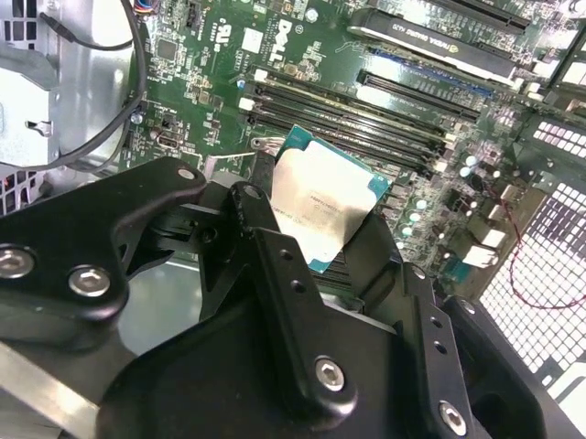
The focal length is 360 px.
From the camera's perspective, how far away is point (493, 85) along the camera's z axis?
19.1 cm

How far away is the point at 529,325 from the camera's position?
249 millimetres

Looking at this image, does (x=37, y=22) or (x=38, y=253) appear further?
(x=37, y=22)

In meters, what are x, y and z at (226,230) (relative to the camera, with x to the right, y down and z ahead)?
(-0.019, 0.004, 0.108)

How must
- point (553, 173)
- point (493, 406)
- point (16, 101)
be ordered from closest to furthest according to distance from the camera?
point (493, 406) < point (16, 101) < point (553, 173)

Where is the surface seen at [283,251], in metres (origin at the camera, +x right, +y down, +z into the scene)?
(-0.002, 0.008, 0.088)

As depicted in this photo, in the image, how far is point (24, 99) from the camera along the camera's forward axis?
0.574ft

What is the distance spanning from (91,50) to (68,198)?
0.23 meters

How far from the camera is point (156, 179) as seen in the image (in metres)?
0.10

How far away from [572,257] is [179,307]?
0.27m

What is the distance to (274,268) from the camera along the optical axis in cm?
8.0

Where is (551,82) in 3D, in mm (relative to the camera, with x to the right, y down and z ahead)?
(188, -98, 259)

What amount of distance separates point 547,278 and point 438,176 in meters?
0.10

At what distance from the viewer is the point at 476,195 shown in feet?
0.98

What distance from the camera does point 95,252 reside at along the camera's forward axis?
0.07 m

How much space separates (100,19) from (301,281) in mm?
257

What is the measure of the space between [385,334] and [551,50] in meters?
0.27

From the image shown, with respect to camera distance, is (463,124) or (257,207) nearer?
(257,207)

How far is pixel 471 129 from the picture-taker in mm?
274

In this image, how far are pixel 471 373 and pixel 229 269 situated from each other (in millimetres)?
74

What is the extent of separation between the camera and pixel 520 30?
0.24 meters

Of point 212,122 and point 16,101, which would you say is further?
point 212,122

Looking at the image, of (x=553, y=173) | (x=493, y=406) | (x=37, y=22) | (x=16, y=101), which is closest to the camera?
(x=493, y=406)
